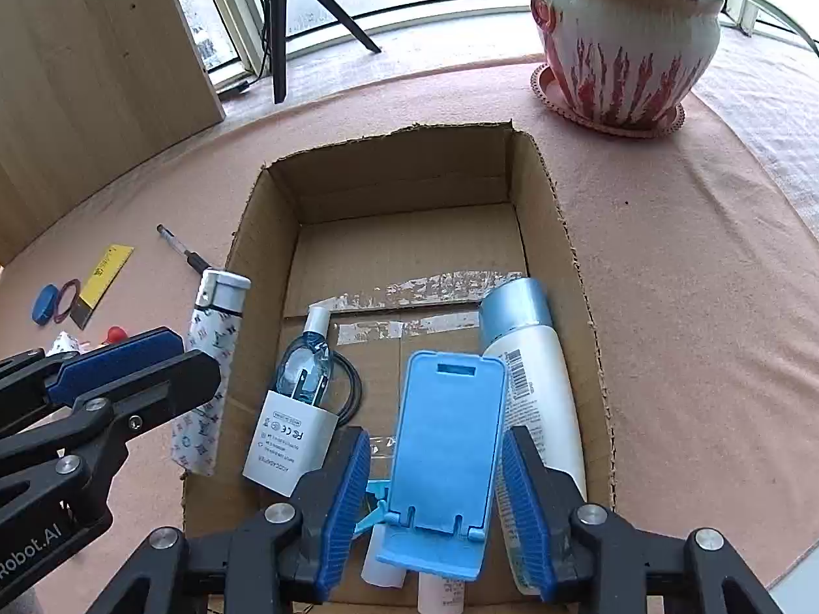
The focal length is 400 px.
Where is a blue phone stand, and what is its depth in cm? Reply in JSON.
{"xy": [446, 436], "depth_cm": 11.8}
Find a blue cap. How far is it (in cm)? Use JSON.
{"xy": [515, 307], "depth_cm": 18.5}
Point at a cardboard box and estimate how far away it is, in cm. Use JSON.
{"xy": [400, 175], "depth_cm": 24.3}
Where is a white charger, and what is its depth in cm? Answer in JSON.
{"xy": [289, 436], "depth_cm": 17.8}
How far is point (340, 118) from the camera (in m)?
0.35
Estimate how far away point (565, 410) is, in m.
0.15
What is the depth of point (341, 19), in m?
0.37
